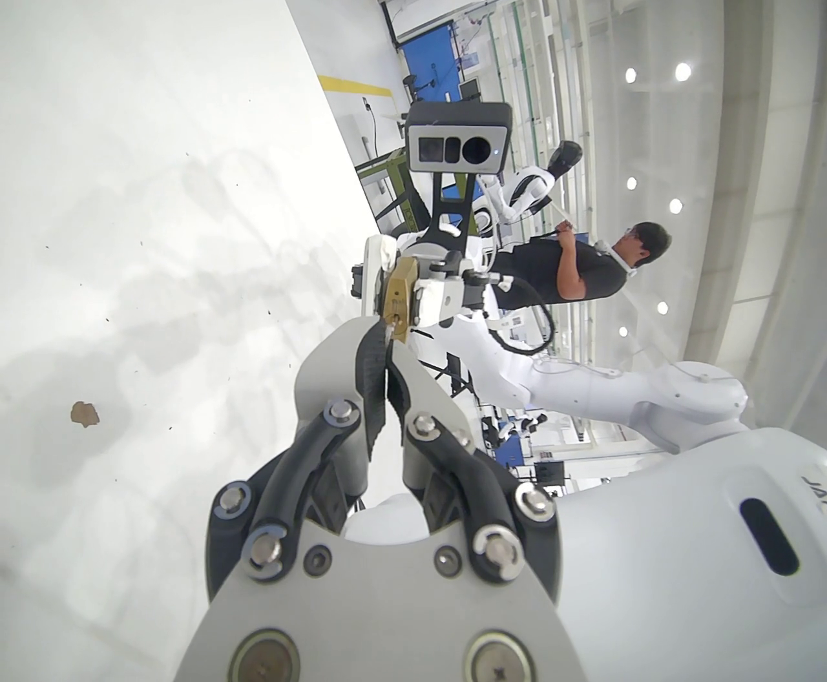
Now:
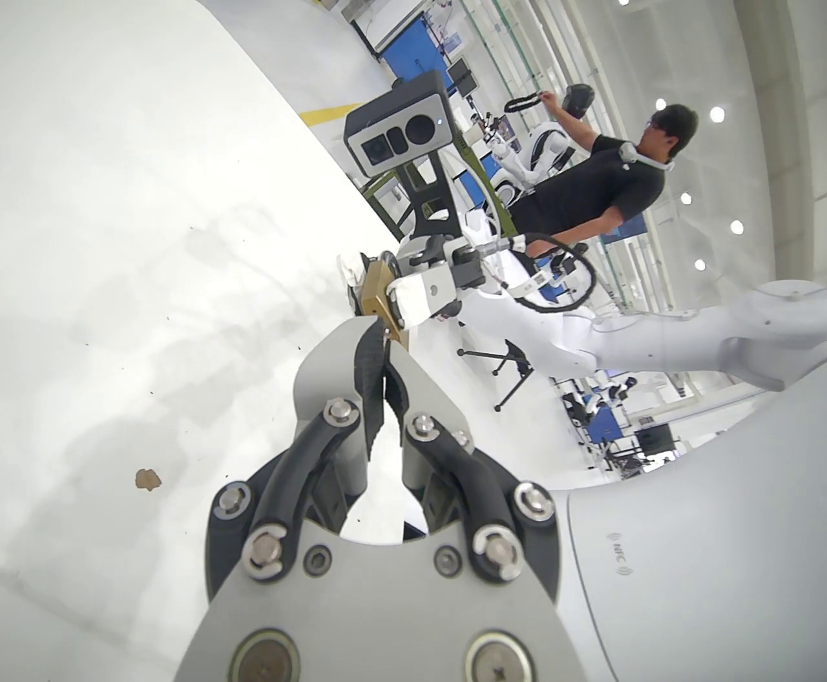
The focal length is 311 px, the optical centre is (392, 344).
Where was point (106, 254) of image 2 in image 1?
[93, 157]
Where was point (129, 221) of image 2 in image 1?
[125, 129]
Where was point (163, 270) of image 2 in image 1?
[149, 193]
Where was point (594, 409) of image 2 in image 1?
[506, 436]
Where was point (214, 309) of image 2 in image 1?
[194, 250]
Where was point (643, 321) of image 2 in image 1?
[576, 370]
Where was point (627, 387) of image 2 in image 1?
[537, 422]
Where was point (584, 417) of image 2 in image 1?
[495, 441]
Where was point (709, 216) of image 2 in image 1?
[642, 291]
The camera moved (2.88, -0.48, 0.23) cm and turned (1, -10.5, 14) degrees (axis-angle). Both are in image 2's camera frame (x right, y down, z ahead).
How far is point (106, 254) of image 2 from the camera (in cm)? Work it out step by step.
Same point in image 1: (93, 157)
Lens distortion: too large to triangulate
Depth by eye ≈ 20.0 cm
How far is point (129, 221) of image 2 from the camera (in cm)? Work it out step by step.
Same point in image 1: (125, 129)
Lens distortion: too large to triangulate
Depth by eye ≈ 22.1 cm
